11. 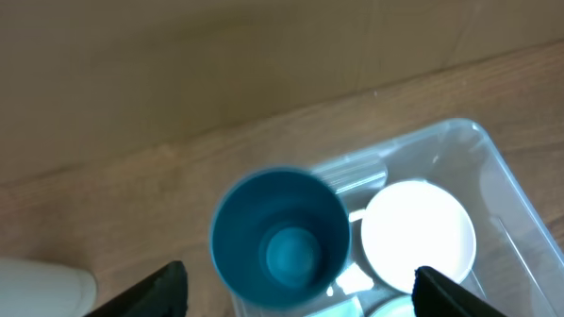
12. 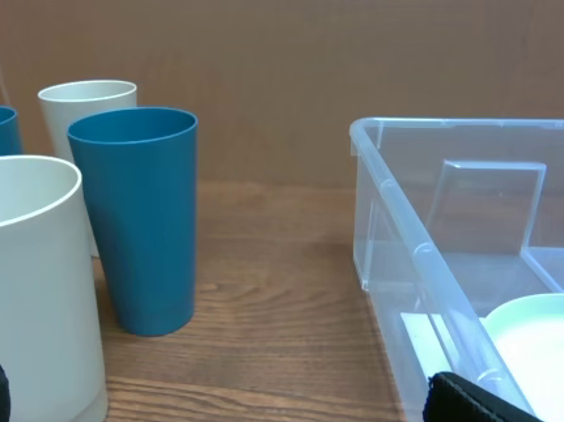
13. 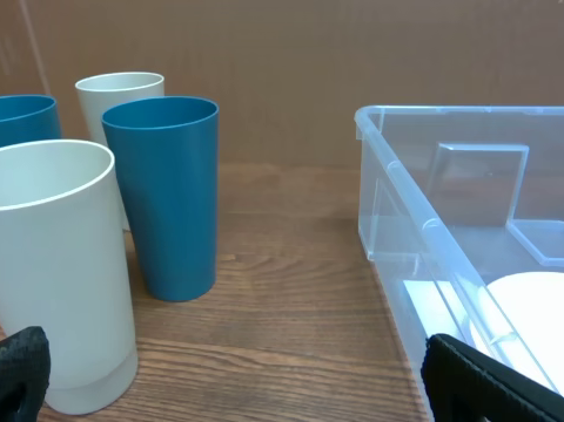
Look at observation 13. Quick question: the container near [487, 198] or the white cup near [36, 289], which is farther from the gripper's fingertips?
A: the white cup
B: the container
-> B
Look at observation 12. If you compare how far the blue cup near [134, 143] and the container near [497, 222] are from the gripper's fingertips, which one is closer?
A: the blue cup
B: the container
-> A
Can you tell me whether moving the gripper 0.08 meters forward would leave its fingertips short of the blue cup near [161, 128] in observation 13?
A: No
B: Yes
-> B
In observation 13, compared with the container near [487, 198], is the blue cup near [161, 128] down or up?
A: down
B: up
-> B
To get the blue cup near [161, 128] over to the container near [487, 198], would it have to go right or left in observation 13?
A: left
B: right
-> B
